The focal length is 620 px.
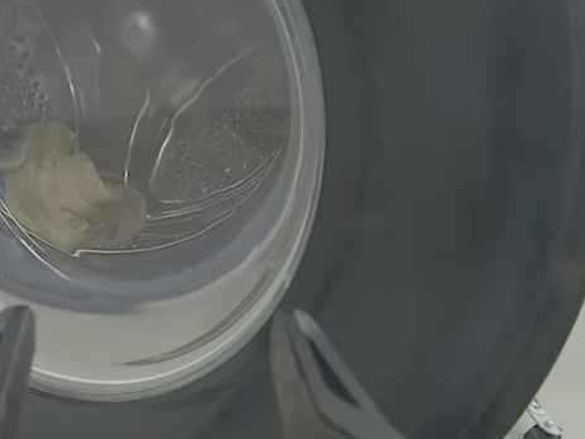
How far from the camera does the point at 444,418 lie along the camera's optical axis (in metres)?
0.251

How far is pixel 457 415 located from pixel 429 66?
0.422 feet

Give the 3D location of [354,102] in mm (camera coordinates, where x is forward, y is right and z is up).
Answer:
(254, 23, 45)

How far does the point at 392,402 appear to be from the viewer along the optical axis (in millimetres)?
260

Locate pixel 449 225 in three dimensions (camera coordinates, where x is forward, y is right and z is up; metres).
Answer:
(0.245, 0.056, -0.003)

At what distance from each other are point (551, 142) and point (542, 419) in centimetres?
115.1

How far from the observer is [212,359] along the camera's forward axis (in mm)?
314

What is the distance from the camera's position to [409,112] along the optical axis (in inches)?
9.58

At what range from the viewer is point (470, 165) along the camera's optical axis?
0.237m

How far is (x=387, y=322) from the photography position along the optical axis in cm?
26.1

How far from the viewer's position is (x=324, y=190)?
26.9cm

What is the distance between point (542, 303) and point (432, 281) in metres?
0.037

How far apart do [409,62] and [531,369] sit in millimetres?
117

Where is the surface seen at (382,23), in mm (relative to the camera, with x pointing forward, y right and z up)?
(239, 32, 71)

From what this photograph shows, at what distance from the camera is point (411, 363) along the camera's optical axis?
0.842 feet

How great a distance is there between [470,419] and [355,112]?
123mm

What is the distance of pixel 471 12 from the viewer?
0.735ft
